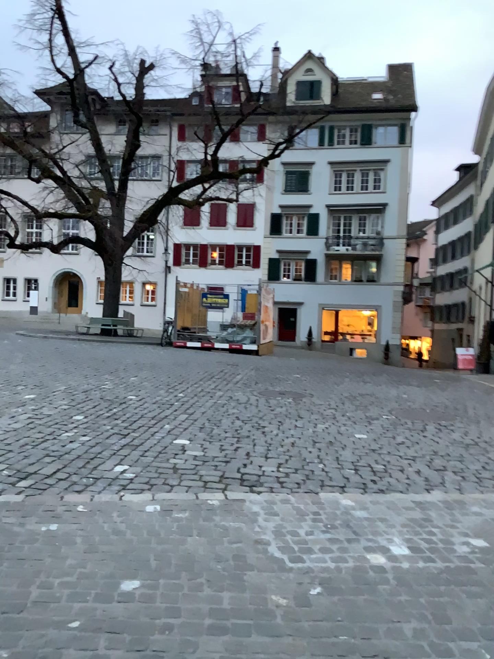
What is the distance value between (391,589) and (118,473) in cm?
240

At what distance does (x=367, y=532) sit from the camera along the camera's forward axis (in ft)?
11.1

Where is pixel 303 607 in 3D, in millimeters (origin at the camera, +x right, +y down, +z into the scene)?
(262, 1297, 2465)

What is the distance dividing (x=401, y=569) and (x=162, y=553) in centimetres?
129

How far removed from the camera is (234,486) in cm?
418

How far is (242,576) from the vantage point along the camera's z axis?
8.84 feet

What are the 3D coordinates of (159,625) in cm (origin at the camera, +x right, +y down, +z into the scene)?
(-36, 127, 227)

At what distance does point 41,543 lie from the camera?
2975 millimetres

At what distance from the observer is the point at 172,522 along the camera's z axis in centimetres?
336

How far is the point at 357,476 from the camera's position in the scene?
14.8 feet

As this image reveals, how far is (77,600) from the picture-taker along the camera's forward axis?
240 cm

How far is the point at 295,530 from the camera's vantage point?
335 centimetres

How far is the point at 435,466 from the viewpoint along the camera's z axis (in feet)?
15.9

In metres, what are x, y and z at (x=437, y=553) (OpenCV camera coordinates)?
(1.11, 1.34, 3.14)
